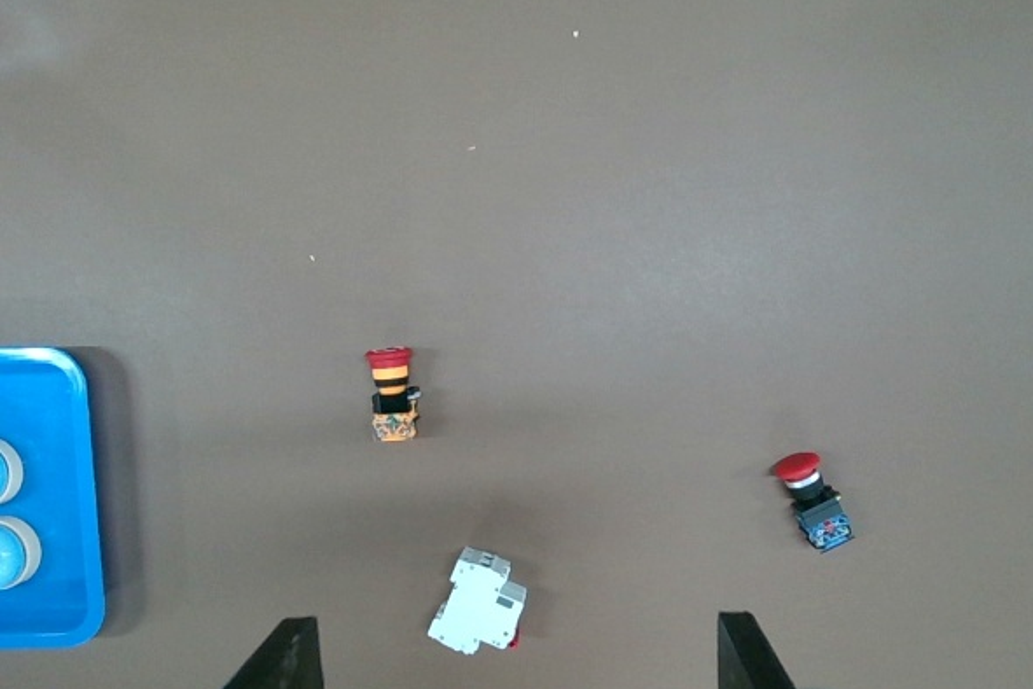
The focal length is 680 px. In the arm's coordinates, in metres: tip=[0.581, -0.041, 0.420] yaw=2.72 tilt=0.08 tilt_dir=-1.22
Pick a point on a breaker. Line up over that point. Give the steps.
Breaker: at (476, 602)
Where the gripper would land: (573, 419)
Error right in the picture: about -0.082 m
Error up in the picture: about -0.149 m
Picture right, in the arm's axes = (cos(yaw), sin(yaw)) = (cos(2.72), sin(2.72)) = (-0.912, 0.409)
Picture up, in the arm's axes = (-sin(yaw), cos(yaw)) = (-0.409, -0.912)
Move = error right * picture right + error up * picture up = -0.082 * (-0.912, 0.409) + (-0.149) * (-0.409, -0.912) = (0.136, 0.102) m
New position = tip + move = (0.581, -0.041) + (0.136, 0.102) = (0.717, 0.061) m
Distance to move = sqrt(0.136^2 + 0.102^2) = 0.170 m
Lined up to begin with (within 0.02 m)? 0.170 >= 0.02, so no
